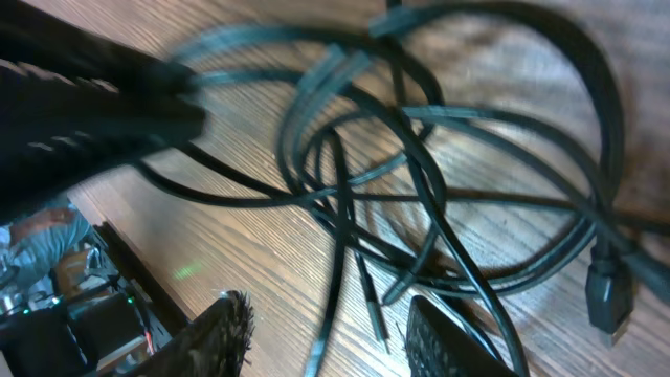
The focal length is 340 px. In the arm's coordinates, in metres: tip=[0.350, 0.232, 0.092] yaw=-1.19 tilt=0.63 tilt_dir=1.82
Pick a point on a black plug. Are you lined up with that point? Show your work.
Black plug: at (610, 278)
Spot straight below the gripper: (443, 207)
Offset right in the image ~ 0.067 m
Offset up in the image ~ -0.008 m
Image right, in the arm's axes = (cos(yaw), sin(yaw)) = (cos(-1.19), sin(-1.19)) = (0.372, -0.928)
Image up, in the arm's axes = (-sin(yaw), cos(yaw)) = (0.928, 0.372)
Move = offset right * image right + offset up * image up = 0.067 * (0.372, -0.928) + (-0.008) * (0.928, 0.372) = (0.018, -0.065) m
Target = tip + move = (0.350, 0.232) + (0.018, -0.065) = (0.368, 0.167) m
Distance to move = sqrt(0.018**2 + (-0.065)**2) = 0.067 m
Lined up (within 0.02 m)? 0.067 >= 0.02, so no
